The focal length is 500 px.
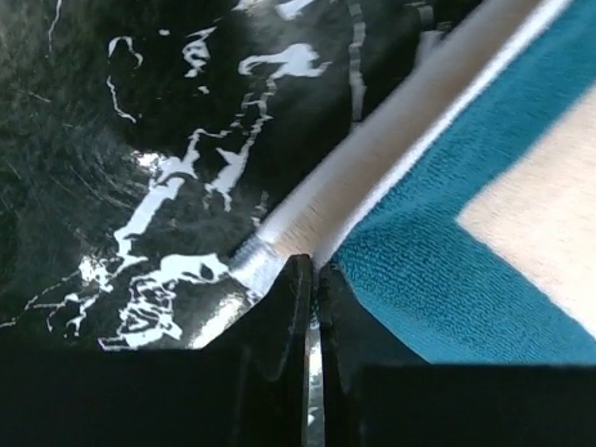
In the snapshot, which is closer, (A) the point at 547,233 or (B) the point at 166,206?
(B) the point at 166,206

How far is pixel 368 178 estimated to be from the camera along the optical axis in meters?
0.15

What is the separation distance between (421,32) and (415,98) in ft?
0.06

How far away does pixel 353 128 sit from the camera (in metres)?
0.15

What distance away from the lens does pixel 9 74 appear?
120 millimetres

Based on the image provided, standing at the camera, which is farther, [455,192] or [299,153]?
[455,192]

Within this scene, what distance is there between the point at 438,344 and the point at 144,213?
0.13m

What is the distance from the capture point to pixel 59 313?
0.560ft

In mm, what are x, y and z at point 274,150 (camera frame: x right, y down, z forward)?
(-7, -22, 151)

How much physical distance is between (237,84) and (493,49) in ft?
0.24

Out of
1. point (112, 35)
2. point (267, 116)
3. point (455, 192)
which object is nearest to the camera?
point (112, 35)

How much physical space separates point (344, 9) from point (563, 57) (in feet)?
0.25

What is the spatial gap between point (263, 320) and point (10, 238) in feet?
0.31

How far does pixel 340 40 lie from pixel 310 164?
0.130 feet

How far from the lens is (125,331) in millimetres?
184

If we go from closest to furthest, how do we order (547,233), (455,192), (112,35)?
(112,35)
(455,192)
(547,233)

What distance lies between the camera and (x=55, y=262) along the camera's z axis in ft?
0.52

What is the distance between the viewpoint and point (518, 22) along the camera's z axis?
0.445 ft

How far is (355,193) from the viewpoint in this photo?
153 mm

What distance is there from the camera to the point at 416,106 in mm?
146

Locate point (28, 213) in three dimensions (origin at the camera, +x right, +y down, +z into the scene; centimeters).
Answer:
(-7.6, -0.3, 14.4)

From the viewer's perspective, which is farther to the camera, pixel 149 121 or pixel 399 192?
pixel 399 192

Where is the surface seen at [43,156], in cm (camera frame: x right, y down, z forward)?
(-6.7, -1.8, 13.5)
